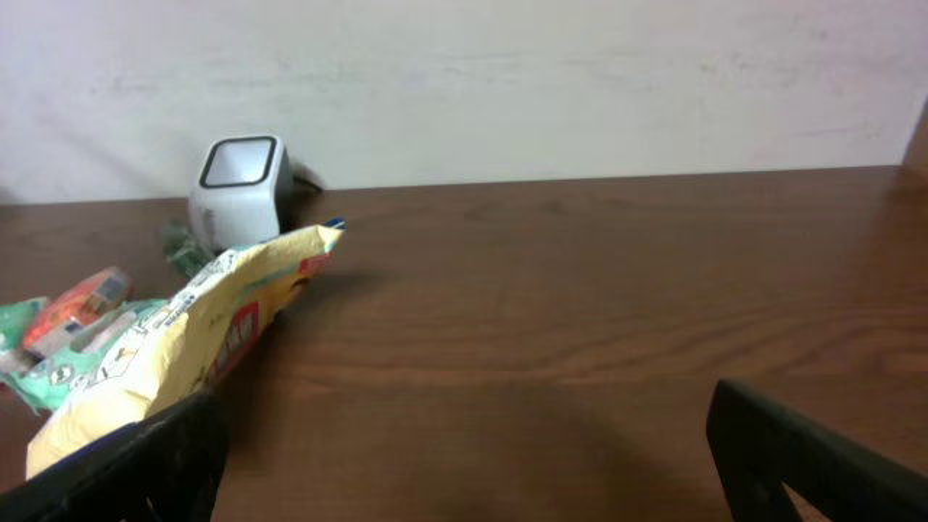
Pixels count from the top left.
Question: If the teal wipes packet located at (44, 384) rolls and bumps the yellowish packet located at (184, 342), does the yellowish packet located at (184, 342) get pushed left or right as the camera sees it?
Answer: Right.

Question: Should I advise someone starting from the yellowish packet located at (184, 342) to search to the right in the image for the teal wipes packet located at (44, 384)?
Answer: No.

